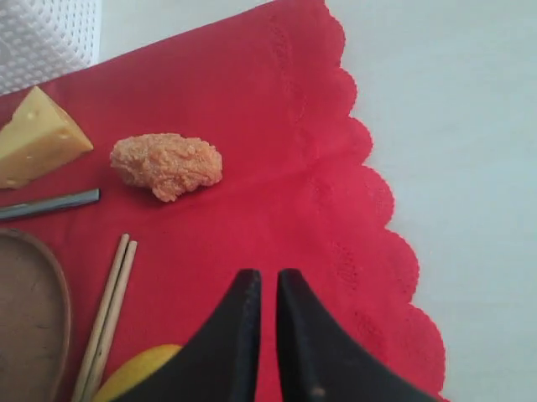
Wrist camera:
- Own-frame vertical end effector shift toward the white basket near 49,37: up
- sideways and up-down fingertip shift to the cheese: left: 14.5 cm and up: 0.8 cm
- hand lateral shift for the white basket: left: 15.0 cm
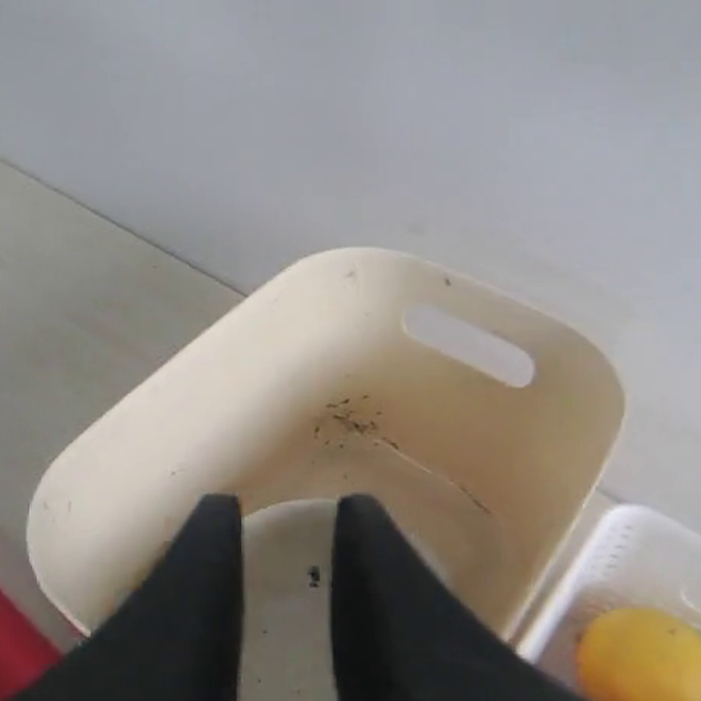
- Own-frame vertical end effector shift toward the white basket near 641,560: down
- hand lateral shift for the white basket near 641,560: right: 17.2 cm
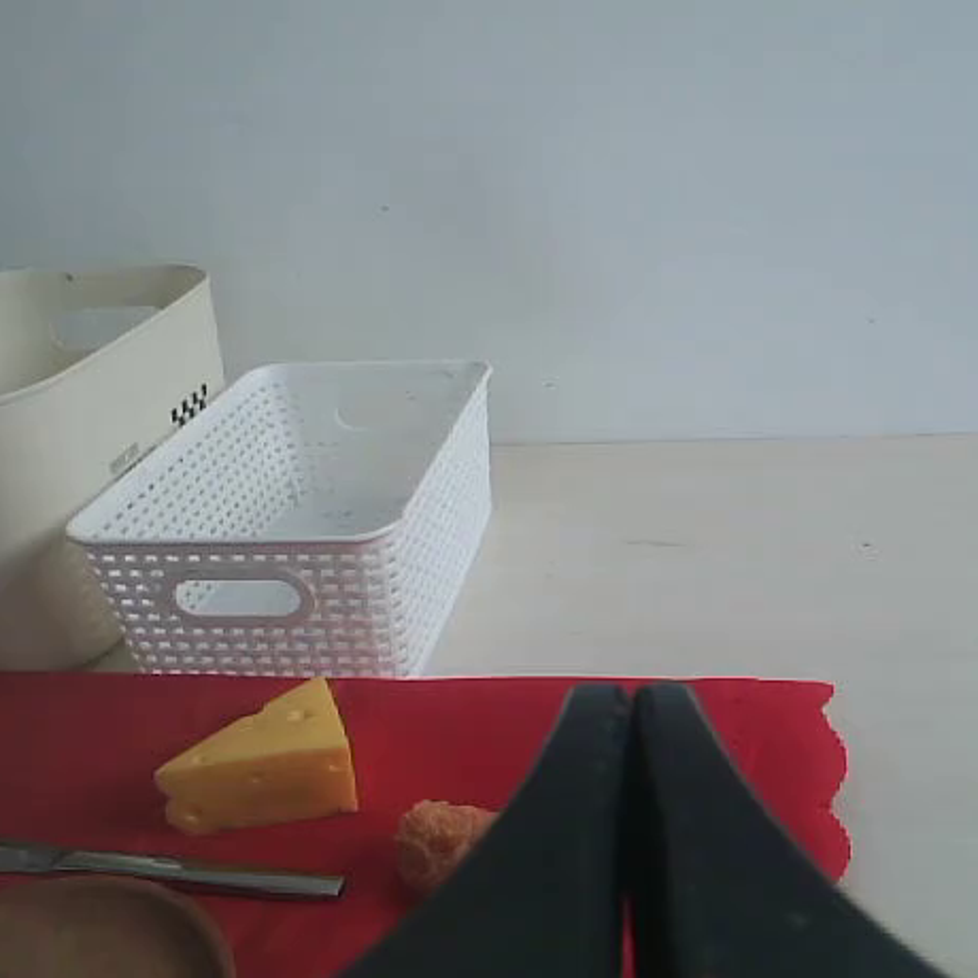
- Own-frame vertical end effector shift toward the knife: down
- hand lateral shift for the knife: left: 21.9 cm
